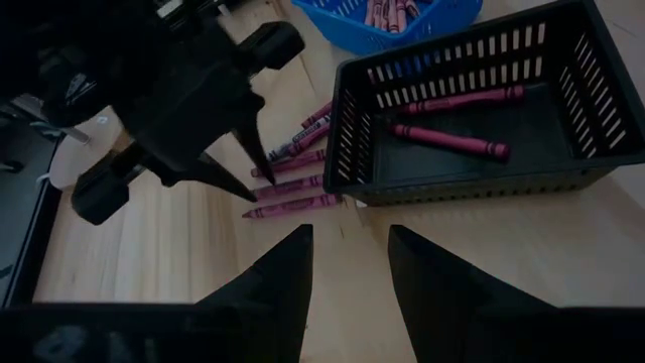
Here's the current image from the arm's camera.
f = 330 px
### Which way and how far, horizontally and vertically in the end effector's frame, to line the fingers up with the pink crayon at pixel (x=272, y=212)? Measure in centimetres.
left: 5.5 centimetres, down: 6.1 centimetres

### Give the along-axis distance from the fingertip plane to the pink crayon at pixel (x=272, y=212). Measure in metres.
approx. 0.155 metres

